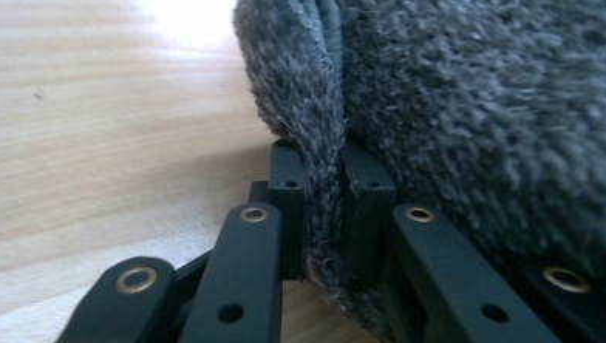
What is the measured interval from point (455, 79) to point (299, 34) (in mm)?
44

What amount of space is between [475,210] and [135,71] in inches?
6.64

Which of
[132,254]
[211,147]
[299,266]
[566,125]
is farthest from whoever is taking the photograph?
[211,147]

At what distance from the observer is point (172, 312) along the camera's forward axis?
0.059 m

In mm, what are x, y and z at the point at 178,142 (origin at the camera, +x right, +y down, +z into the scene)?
(-58, -13, 154)

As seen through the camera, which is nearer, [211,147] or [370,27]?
[370,27]

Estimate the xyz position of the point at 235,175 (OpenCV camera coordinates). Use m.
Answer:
(-0.031, 0.002, 0.153)

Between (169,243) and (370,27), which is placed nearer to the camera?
(370,27)

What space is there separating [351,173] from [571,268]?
0.049 m

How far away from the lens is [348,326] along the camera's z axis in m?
0.130

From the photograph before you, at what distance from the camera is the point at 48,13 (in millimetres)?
178

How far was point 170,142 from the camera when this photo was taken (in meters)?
0.153

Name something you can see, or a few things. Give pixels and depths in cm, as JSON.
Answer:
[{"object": "grey knit hat", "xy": [470, 101], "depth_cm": 7.8}]

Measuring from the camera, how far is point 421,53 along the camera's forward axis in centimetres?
8.7

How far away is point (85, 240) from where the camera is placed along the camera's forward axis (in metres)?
0.122

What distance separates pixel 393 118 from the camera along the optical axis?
9.1cm

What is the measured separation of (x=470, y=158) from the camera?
75mm

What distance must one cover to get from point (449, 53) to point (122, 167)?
0.426ft
